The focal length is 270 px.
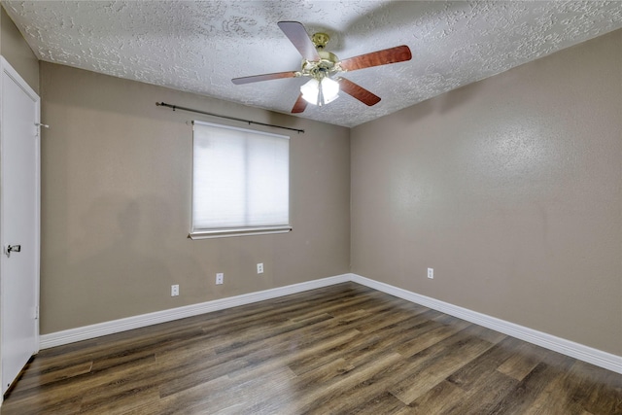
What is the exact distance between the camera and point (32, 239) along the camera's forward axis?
83.5 inches

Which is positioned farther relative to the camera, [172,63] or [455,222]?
[455,222]

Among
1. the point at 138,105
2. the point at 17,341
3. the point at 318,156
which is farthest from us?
the point at 318,156

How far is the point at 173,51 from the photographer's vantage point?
86.7 inches

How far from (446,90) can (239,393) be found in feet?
11.2

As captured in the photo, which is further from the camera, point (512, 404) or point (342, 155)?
point (342, 155)

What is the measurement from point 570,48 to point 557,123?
59 centimetres

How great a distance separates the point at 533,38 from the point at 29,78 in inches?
153

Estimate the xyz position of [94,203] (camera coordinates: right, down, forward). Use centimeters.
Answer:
(-201, -4, 250)

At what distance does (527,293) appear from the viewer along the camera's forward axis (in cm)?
243

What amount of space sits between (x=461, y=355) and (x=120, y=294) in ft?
10.3

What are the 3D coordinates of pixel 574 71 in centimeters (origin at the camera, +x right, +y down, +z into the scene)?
(212, -109, 216)

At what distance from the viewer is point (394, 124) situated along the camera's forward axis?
11.9ft

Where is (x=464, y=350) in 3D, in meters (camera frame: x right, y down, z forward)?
(1.29, 1.21, 2.28)

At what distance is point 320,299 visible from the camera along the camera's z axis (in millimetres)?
3453

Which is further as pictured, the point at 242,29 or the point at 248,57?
the point at 248,57

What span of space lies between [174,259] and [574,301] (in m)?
3.67

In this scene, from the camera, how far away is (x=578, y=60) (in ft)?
7.04

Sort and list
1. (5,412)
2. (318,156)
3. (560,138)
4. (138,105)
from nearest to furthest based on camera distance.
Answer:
1. (5,412)
2. (560,138)
3. (138,105)
4. (318,156)

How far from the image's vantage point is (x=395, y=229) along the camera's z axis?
363cm

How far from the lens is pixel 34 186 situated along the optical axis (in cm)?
217

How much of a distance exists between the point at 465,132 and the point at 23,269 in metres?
4.06

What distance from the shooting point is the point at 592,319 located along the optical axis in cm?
209
